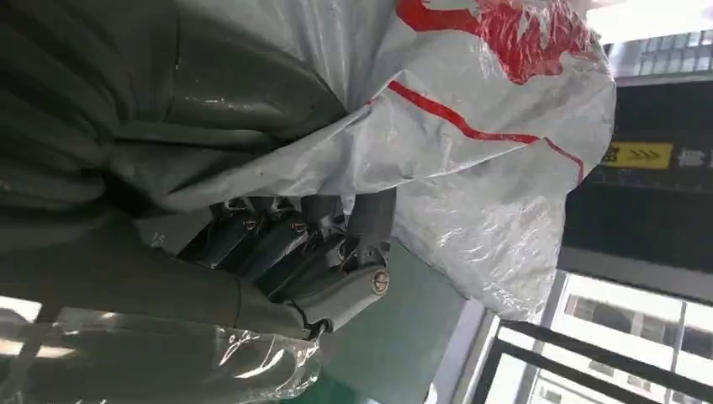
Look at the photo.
Q1. What is the depth value of the spot at pixel [521, 358]? (Unit: m) Return JSON.
A1. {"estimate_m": 2.22}

Q2. Tell me how far into the scene the spot at pixel [549, 381] sits, measured from the camera. (Unit: m) Return JSON.
A2. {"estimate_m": 2.14}

Q3. Where along the depth axis is the spot at pixel [453, 300], counting from the camera? (Unit: m) Return JSON.
A3. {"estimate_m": 0.57}

